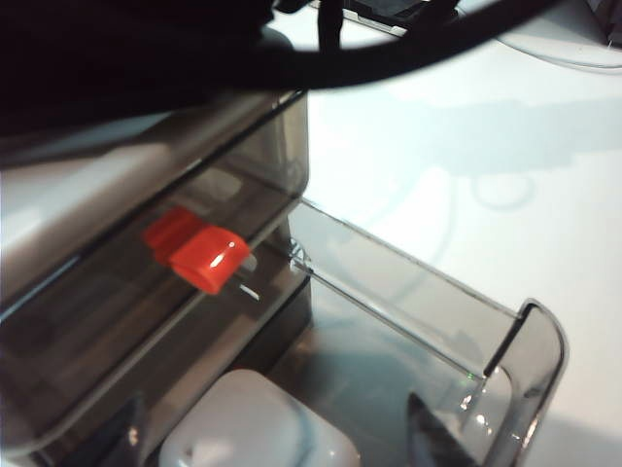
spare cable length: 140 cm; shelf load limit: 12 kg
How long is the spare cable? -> 140 cm
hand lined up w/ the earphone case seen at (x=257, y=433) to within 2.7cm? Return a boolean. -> False
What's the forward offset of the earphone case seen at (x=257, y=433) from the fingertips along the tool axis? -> 2.6cm.
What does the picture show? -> A close view of a small drawer unit with a red handle on a closed drawer and a see-through drawer pulled open on a white surface.
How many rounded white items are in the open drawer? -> There is one rounded white item in the open drawer.
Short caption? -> Open clear drawer with a white item inside
